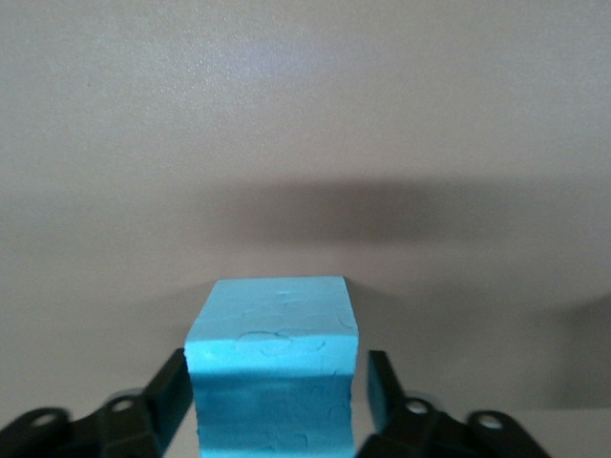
The picture puts pixel column 485, row 333 at a depth of 0.191 m.
The z-distance from the camera to pixel column 361, row 28 is 0.159 m.
The camera sees pixel column 115, row 157 at a depth of 0.172 m.
Pixel column 289, row 284 sits 0.177 m from the camera.
In this image, the depth of pixel column 390, row 62 is roughly 0.162 m.
The depth of pixel column 588, row 419 is 0.201 m.
